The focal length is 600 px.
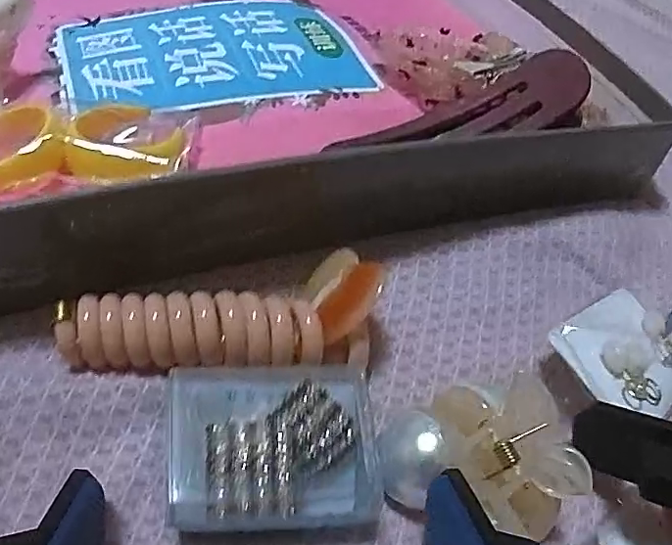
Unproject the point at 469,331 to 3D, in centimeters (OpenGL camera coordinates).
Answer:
(3.7, -1.6, -16.5)

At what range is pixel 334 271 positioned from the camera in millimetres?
154

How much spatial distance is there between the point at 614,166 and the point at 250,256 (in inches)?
5.58

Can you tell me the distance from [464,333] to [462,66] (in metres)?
0.11

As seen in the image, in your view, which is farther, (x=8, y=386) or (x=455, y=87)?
(x=455, y=87)

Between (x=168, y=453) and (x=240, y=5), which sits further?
(x=240, y=5)

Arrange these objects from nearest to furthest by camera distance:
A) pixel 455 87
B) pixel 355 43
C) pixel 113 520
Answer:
1. pixel 113 520
2. pixel 455 87
3. pixel 355 43

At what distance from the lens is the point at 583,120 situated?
0.21m

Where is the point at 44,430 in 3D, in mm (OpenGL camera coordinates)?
(-66, -35, -122)

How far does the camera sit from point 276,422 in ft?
0.40

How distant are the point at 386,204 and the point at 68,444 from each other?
10.5cm

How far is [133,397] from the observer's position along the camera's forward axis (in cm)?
13.3

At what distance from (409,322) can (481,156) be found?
0.171ft

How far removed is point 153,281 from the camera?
15.2 cm

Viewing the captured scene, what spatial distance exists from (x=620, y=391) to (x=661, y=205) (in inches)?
4.73

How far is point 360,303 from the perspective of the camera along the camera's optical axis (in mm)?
145

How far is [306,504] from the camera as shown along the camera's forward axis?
115 mm

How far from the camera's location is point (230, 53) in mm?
235

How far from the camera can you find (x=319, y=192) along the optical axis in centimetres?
15.3

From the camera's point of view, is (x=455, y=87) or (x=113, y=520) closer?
(x=113, y=520)

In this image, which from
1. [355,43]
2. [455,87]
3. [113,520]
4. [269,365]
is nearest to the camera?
[113,520]

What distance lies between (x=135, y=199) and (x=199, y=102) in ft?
0.31

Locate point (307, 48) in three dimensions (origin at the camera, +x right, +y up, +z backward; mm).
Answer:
(-10, 97, -249)
